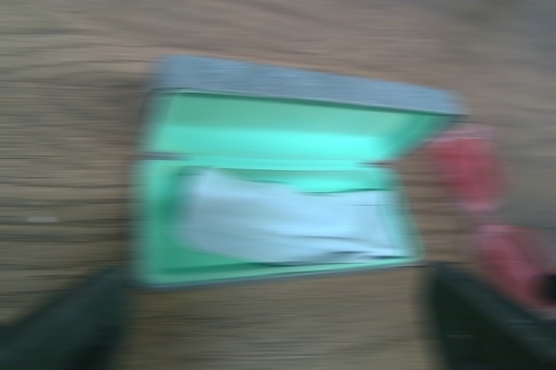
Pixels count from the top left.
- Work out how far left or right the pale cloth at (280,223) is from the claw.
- Right: 0.003 m
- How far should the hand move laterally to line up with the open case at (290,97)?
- Right: 0.006 m
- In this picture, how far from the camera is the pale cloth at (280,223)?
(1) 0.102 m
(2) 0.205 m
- 2
